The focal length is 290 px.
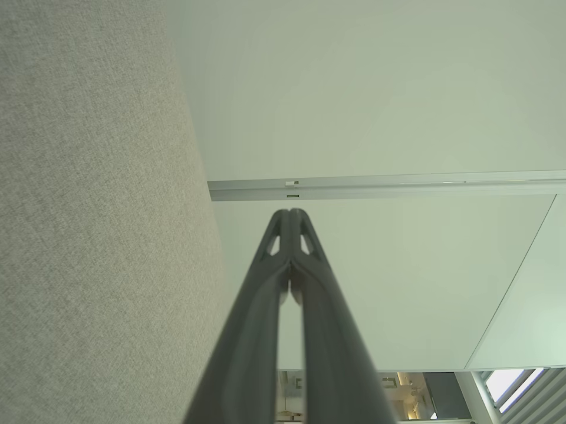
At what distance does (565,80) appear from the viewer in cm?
62.1

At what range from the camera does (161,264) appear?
290mm

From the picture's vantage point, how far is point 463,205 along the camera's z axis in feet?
2.736

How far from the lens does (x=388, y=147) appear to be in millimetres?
734

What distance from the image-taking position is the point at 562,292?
103.7cm

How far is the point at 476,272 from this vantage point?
984mm

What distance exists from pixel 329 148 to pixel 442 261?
0.576 metres

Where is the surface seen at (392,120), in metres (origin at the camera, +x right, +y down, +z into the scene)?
(0.269, -0.226, 0.694)

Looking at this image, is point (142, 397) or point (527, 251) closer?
point (142, 397)

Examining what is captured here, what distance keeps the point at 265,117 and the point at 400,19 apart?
0.353 m

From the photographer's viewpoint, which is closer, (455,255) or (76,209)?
(76,209)

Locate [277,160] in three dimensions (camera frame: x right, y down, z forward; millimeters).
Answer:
(-13, -139, 759)

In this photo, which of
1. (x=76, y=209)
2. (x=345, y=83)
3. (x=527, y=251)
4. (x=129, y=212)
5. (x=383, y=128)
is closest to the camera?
(x=76, y=209)

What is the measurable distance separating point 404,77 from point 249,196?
494mm

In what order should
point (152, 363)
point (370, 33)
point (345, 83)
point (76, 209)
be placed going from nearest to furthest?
1. point (76, 209)
2. point (152, 363)
3. point (370, 33)
4. point (345, 83)

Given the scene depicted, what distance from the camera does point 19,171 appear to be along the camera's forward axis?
14.5 cm

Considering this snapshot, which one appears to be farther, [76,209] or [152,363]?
[152,363]

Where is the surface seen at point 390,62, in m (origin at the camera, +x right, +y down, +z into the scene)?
(0.238, -0.333, 0.619)

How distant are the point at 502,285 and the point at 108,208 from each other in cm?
124.5

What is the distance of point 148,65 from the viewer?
10.78 inches

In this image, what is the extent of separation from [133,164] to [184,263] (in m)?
0.145

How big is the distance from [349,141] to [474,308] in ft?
2.803

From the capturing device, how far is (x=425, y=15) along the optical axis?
56.6 centimetres
